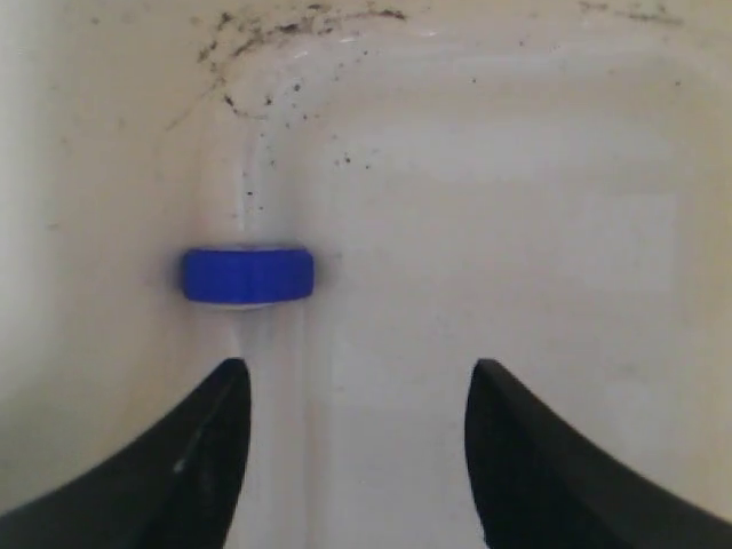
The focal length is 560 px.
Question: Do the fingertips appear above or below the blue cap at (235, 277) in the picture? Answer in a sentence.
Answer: The fingertips appear below the blue cap at (235, 277) in the picture.

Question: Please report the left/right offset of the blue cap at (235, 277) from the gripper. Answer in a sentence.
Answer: Taken left-right from the claw, the blue cap at (235, 277) is located 31 mm left.

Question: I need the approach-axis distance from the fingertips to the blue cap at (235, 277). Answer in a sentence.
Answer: The blue cap at (235, 277) lies ahead of the gripper tips, along the gripper axis, by 27 mm.

